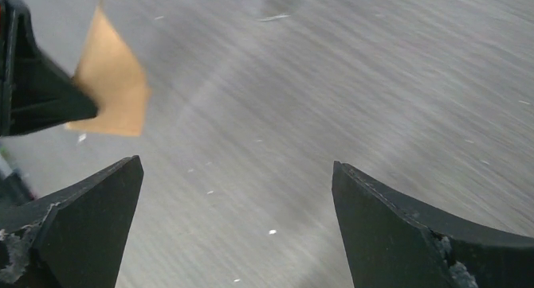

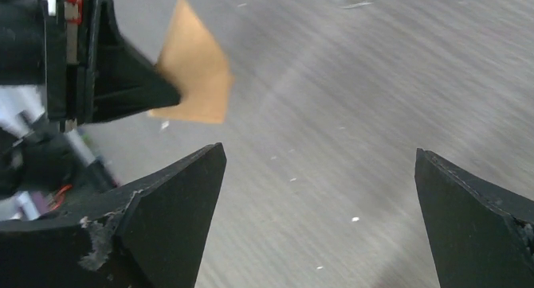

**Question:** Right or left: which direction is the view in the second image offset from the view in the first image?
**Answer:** Left.

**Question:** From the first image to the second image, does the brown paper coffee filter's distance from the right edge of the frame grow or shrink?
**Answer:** Shrink.

